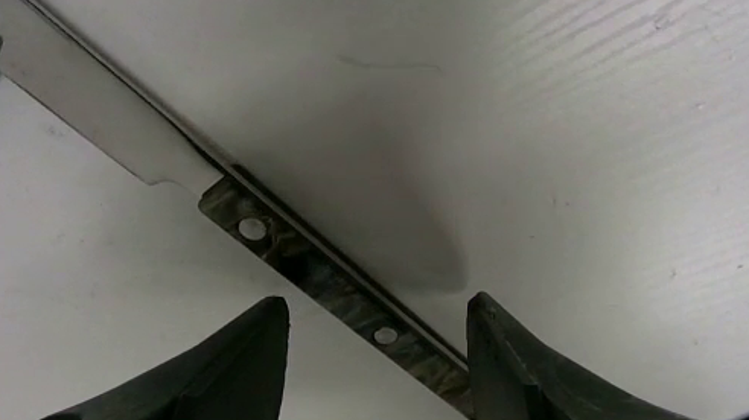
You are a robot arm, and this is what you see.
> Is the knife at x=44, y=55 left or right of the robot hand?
Left
